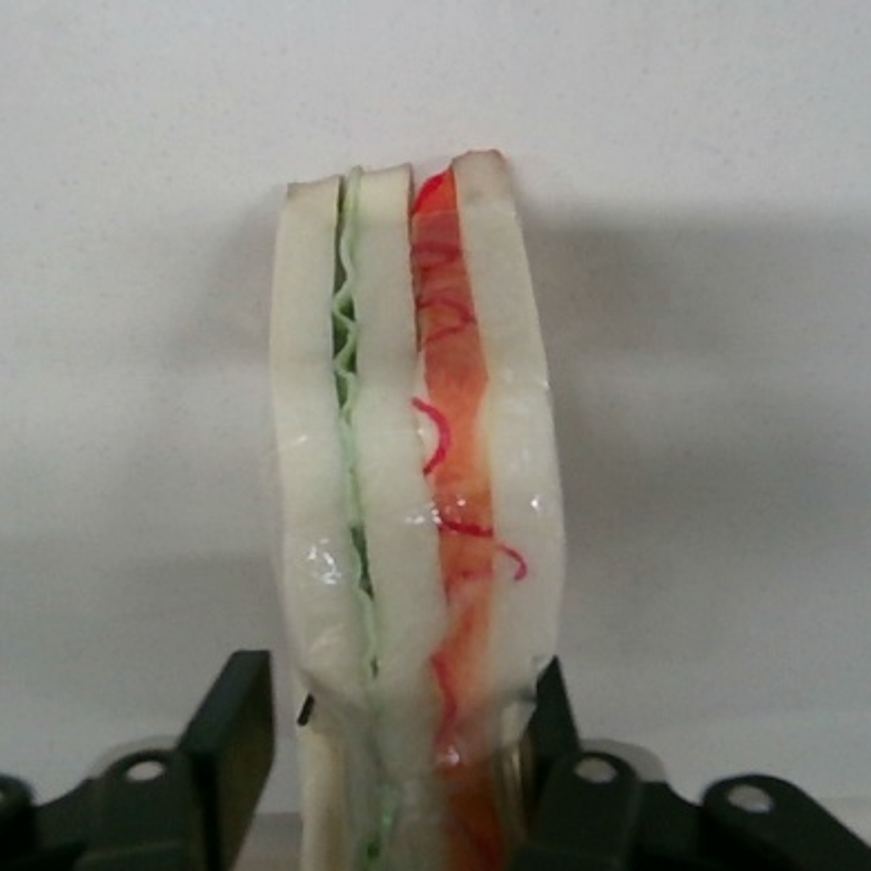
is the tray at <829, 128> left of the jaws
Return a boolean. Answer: false
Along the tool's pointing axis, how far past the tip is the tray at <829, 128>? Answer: about 0.038 m
